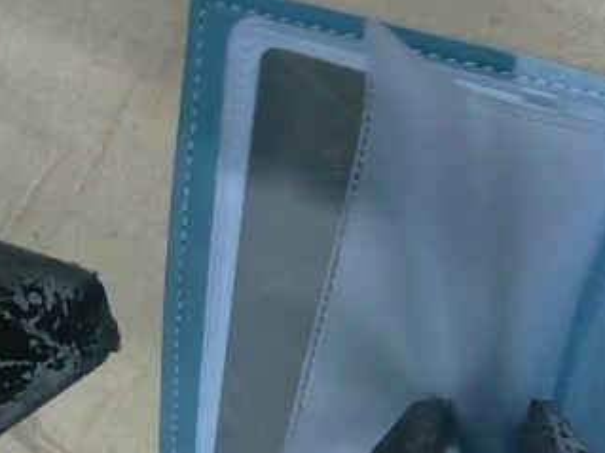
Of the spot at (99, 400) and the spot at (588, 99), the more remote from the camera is the spot at (99, 400).
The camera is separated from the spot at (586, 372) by 13.6 cm.
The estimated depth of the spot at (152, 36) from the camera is 16.3 cm.
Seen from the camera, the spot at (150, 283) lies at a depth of 17.9 cm.
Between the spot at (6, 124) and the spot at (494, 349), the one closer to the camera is the spot at (494, 349).
